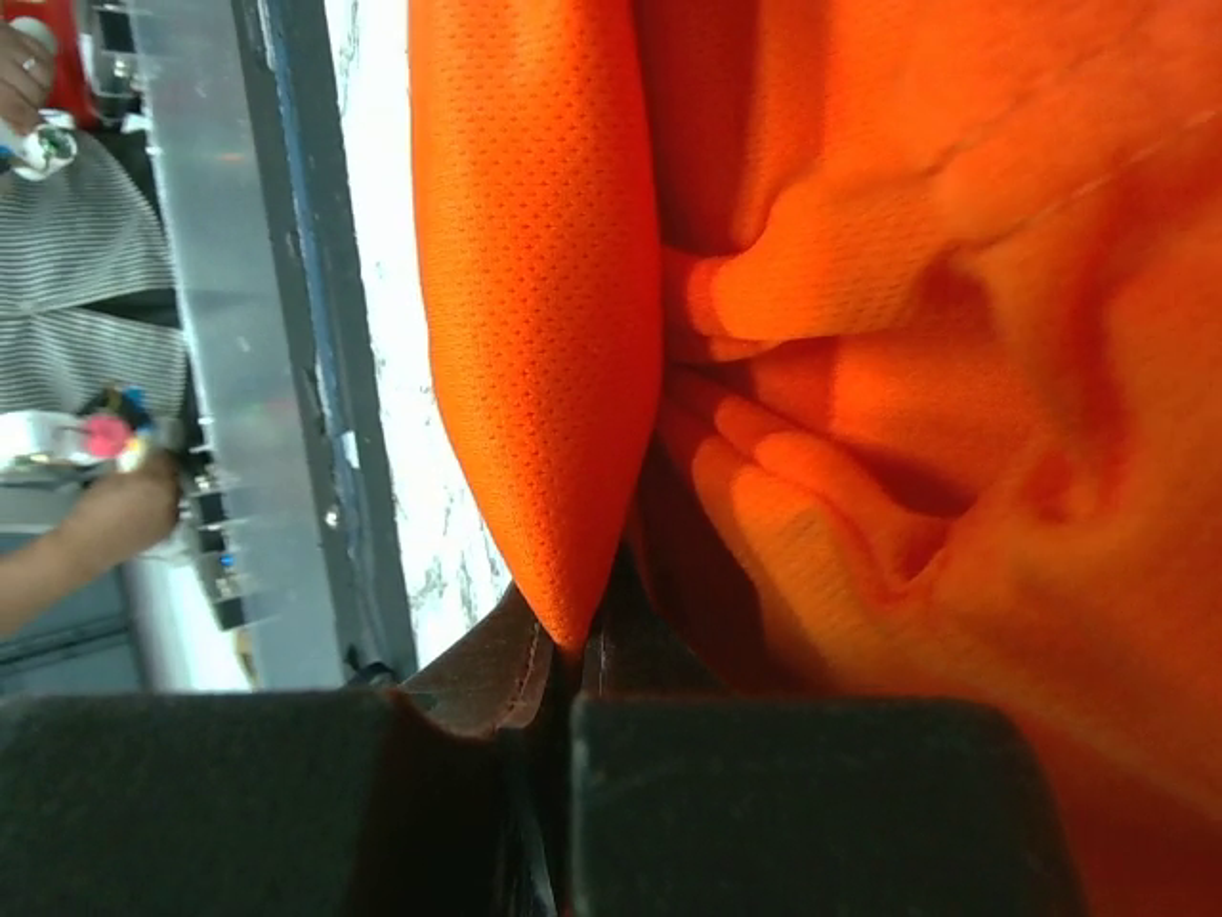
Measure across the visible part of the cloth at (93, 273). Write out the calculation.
Real span ≈ 30.4 cm
Edge pixels: (93, 136), (93, 394)
Span in pixels = 394 - 136 = 258 px
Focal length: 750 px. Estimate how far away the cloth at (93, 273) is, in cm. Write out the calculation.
Distance = focal length * real span / span in pixels = 750 * 30.4 / 258 = 88.4 cm
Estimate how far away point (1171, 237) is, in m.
0.061
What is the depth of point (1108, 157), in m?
0.061
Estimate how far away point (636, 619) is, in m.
0.102
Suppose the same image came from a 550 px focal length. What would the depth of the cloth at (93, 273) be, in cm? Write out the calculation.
Distance = focal length * real span / span in pixels = 550 * 30.4 / 258 = 64.8 cm
